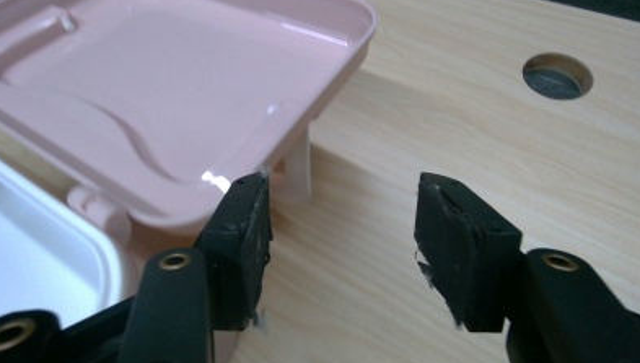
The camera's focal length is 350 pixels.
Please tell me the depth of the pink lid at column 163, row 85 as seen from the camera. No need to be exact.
about 8 inches

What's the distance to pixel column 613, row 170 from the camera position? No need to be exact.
about 9 inches

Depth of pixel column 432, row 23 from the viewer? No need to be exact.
about 12 inches

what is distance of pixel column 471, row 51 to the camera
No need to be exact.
about 12 inches

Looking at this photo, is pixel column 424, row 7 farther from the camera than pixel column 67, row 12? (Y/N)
Y

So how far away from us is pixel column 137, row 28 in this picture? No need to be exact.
about 9 inches

